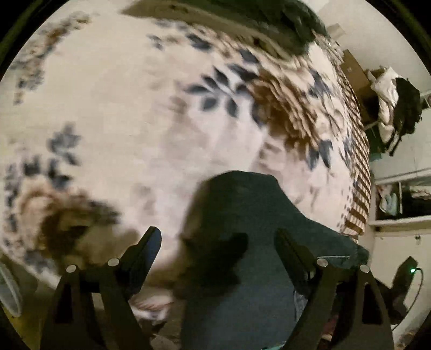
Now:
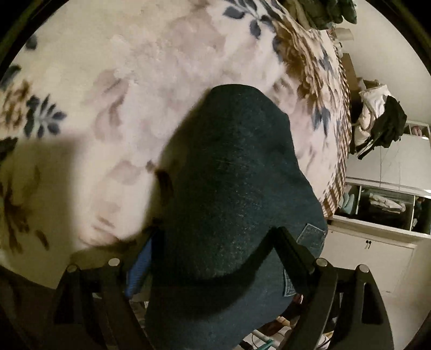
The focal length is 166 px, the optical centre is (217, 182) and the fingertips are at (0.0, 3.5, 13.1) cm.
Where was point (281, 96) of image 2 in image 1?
[268, 158]
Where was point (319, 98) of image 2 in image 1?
[312, 135]
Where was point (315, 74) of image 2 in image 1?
[305, 112]
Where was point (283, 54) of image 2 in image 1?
[263, 116]
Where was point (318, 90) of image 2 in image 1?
[311, 128]
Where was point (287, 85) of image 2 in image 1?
[271, 147]
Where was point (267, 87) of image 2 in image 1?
[253, 158]
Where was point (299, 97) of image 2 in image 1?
[288, 150]
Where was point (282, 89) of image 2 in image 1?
[268, 153]
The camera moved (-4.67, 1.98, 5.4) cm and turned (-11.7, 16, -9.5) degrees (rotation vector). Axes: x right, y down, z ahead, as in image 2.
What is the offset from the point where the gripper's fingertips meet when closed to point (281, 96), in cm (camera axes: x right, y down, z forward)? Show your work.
In image 1: (268, 158)
Lens distortion: too large to triangulate
Estimated depth ≈ 13.1 cm
Right of the camera ≈ 6.0 cm
Down from the camera ≈ -8.1 cm
Offset = (right, down, depth) - fingertips = (6.0, -8.1, 13.1) - (0.0, 3.5, 13.1) = (6.0, -11.6, 0.0) cm
Between the fingers? no
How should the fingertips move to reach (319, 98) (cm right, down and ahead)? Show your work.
In image 1: (312, 135)
Lens distortion: too large to triangulate
Estimated depth ≈ 17.6 cm
Right of the camera ≈ 14.2 cm
Down from the camera ≈ -11.8 cm
Offset = (right, down, depth) - fingertips = (14.2, -11.8, 17.6) - (0.0, 3.5, 13.1) = (14.2, -15.3, 4.5) cm
Between the fingers? no
